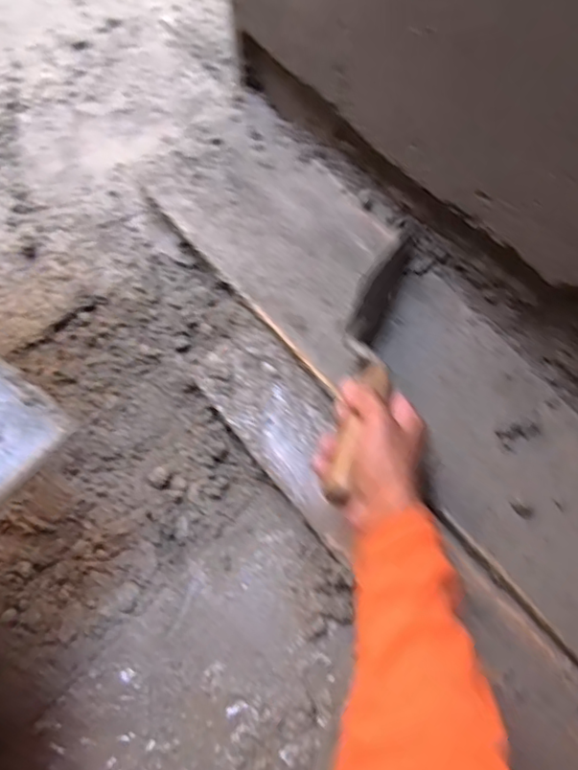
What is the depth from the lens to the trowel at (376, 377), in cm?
53.0
